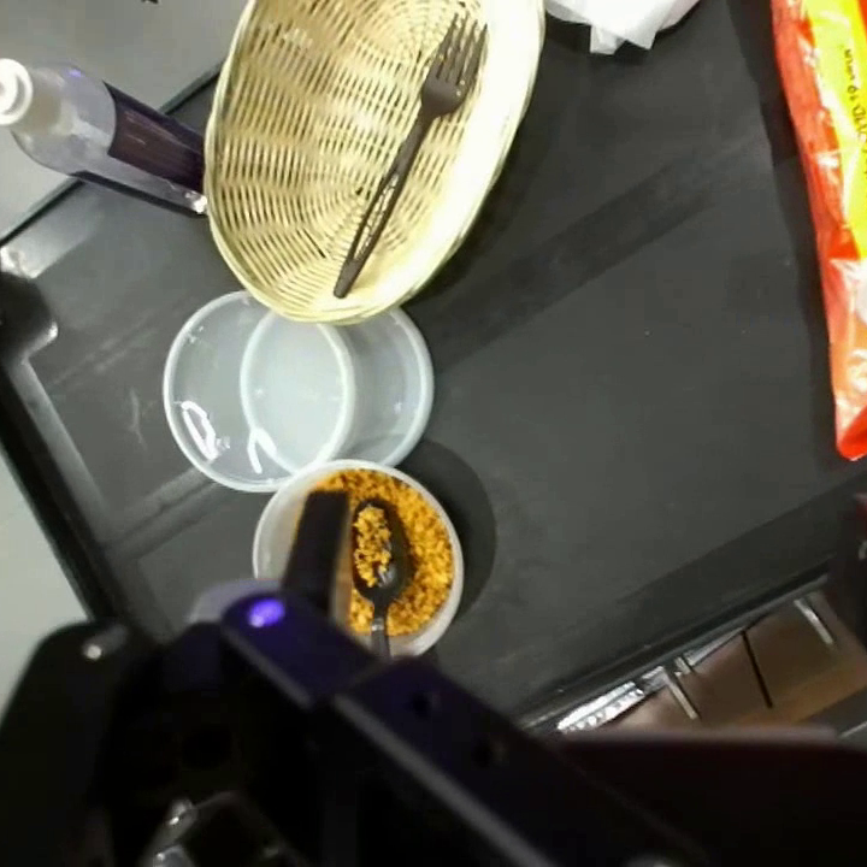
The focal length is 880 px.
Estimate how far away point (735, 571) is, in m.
0.48
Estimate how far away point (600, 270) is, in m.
0.49
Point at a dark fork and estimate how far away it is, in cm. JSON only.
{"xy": [408, 158], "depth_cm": 48.4}
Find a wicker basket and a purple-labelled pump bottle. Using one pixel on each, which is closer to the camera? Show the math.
Wicker basket: at (288, 145), depth ~ 51.1 cm
Purple-labelled pump bottle: at (107, 134), depth ~ 40.7 cm
Compare the depths: 40.7 < 51.1
Answer: purple-labelled pump bottle
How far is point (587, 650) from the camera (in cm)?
50.3
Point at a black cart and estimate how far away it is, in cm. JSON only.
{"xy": [625, 351], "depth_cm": 48.9}
